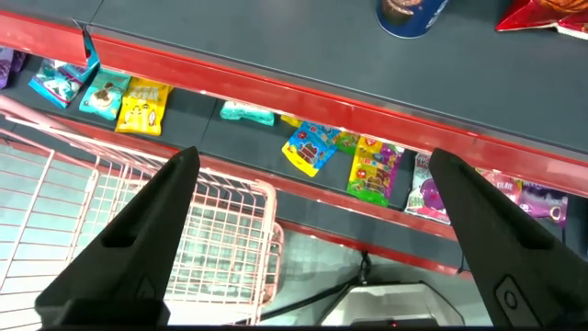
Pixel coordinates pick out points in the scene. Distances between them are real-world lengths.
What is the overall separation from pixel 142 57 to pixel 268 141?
1.353 feet

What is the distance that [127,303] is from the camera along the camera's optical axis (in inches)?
2.79

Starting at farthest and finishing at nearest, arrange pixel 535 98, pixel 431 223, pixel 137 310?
pixel 431 223 → pixel 535 98 → pixel 137 310

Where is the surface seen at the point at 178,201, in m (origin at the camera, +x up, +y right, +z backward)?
(-0.011, -0.041, -0.106)

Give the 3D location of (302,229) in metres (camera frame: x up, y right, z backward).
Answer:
(-0.206, 0.028, -1.051)

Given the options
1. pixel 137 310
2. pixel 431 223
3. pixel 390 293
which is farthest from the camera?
pixel 390 293

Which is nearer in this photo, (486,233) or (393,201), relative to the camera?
(486,233)

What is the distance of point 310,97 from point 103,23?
24.7 cm

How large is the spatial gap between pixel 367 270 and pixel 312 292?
211 millimetres

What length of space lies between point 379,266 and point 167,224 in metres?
1.101

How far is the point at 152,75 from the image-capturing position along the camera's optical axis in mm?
348

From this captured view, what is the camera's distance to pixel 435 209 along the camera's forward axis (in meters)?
0.684

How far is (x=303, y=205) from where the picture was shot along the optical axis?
3.405 ft

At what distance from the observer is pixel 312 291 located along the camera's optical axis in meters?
1.090

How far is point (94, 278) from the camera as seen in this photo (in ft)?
0.229

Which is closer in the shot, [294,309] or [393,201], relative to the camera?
[393,201]

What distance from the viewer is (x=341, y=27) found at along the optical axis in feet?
1.131

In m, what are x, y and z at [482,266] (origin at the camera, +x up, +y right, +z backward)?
(-0.030, 0.059, -0.094)

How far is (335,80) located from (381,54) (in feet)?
0.207

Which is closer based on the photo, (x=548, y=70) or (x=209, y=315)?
(x=548, y=70)

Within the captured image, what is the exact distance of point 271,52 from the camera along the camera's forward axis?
33.0cm

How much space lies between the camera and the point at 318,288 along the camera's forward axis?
1.091 m

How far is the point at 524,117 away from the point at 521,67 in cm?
6.3
